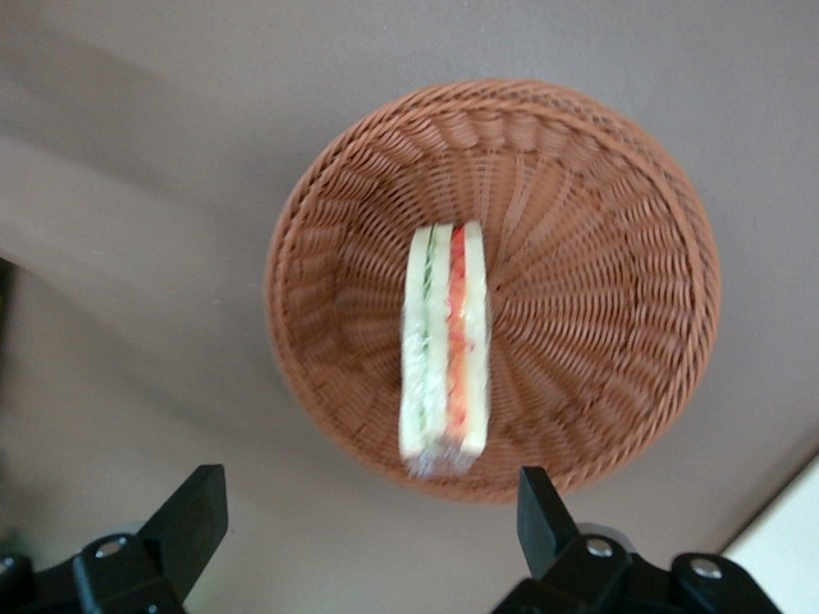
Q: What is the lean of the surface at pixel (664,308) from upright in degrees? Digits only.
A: 26
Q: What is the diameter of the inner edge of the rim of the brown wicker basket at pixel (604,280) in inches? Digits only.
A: 10.7
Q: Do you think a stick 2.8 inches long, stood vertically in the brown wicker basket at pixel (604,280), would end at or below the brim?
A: No
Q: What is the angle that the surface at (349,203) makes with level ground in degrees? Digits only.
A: 62
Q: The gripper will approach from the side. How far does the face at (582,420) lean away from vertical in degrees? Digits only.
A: 37
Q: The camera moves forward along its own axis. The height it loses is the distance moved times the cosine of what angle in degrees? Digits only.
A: 21
